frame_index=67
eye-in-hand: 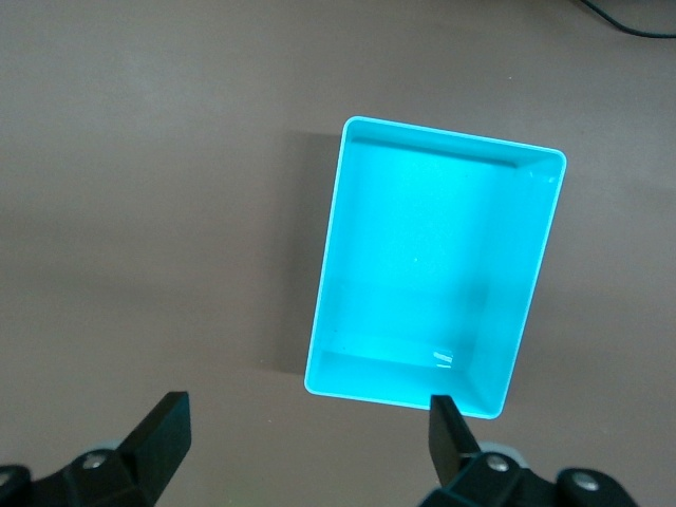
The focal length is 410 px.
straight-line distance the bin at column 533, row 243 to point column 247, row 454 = 503 mm
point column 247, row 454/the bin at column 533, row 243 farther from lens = point column 247, row 454
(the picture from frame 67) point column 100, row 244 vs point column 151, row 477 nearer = point column 151, row 477
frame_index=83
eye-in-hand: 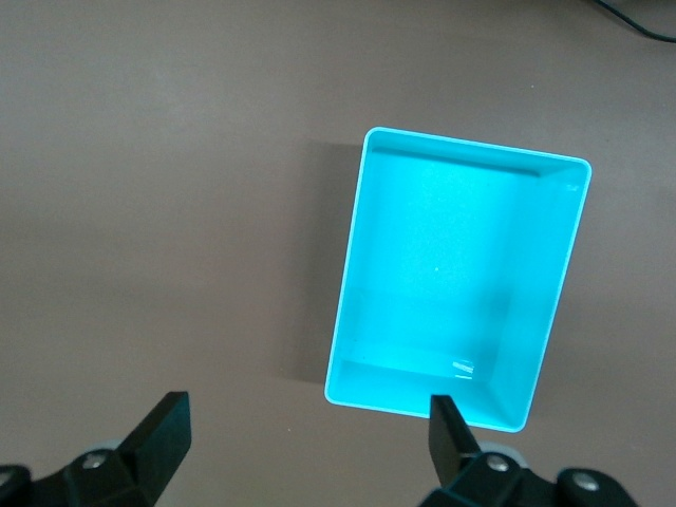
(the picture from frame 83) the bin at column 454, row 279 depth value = 555 mm
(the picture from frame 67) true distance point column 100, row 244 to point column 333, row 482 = 487 mm
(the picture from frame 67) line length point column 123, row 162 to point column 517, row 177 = 516 mm
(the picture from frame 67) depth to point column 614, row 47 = 506 mm
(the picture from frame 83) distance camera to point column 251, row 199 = 549 mm
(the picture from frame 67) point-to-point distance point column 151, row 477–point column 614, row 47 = 644 mm
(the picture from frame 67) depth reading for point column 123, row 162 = 535 mm
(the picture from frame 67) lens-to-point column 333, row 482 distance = 624 mm
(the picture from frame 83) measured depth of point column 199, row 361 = 593 mm
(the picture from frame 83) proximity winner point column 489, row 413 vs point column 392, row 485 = point column 489, row 413
